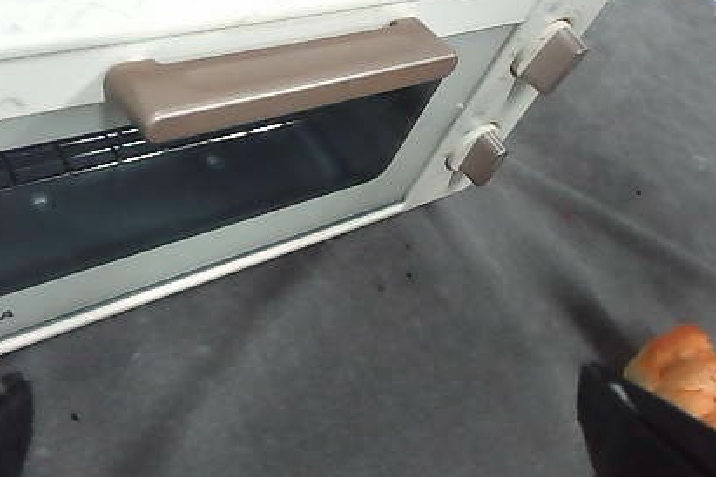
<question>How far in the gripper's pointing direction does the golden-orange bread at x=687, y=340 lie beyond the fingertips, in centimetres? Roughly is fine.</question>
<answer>31 cm.</answer>
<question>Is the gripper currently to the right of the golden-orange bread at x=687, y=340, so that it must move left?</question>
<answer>No.</answer>
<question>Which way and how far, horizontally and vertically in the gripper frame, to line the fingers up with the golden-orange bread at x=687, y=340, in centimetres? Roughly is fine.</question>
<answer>Right: 23 cm and down: 17 cm.</answer>
